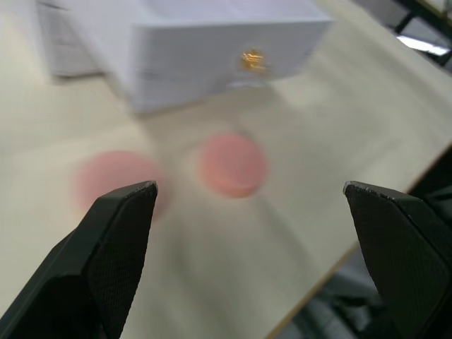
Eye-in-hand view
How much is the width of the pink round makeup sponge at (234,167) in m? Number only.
0.053
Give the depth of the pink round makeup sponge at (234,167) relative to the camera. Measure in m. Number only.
0.222
